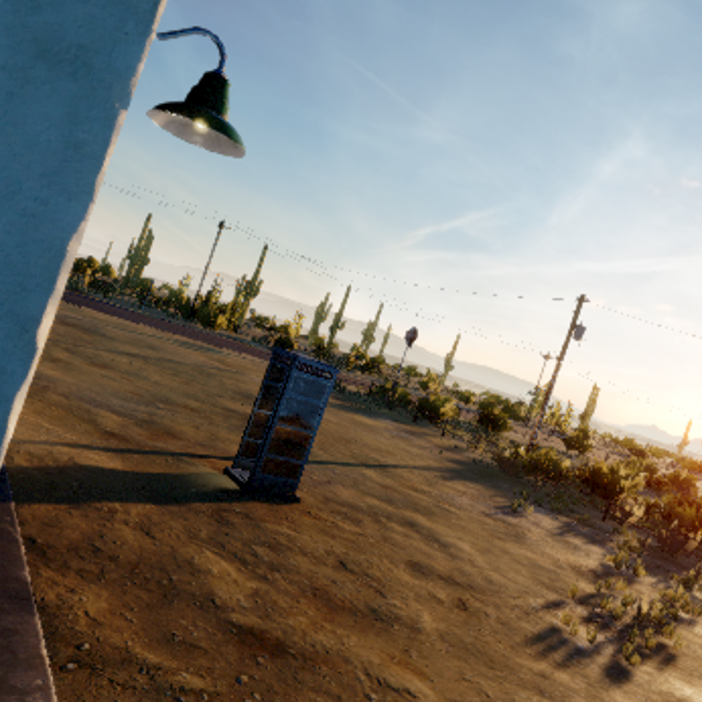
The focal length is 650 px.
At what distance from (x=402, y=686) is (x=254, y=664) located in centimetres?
166

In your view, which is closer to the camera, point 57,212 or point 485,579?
point 57,212

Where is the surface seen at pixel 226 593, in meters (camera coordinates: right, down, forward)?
(-1.47, 2.86, 7.68)

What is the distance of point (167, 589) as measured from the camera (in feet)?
24.1

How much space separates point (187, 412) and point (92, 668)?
12.3 m

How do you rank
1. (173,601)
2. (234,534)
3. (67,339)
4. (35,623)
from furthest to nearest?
1. (67,339)
2. (234,534)
3. (173,601)
4. (35,623)

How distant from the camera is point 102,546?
7.75 metres

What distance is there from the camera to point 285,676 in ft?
20.8

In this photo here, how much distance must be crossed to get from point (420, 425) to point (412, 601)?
24.5 meters

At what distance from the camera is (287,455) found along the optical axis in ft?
40.5

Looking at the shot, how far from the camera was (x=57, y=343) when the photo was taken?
2142 cm

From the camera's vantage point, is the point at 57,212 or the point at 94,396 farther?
the point at 94,396

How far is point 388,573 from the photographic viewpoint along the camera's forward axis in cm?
1042

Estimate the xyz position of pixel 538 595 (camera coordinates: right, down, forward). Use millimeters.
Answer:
(3498, 4561, 12147)

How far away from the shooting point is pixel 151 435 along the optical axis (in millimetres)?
13982

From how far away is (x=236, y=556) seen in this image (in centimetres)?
894

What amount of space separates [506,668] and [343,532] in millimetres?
4073

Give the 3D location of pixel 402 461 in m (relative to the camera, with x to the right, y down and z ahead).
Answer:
(1.71, 3.66, 21.48)

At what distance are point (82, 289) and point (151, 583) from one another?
4195cm

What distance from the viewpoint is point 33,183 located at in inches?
63.5

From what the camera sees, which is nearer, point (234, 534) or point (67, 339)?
point (234, 534)

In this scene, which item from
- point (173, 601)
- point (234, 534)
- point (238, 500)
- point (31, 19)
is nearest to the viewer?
point (31, 19)

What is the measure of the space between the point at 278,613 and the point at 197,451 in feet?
22.4
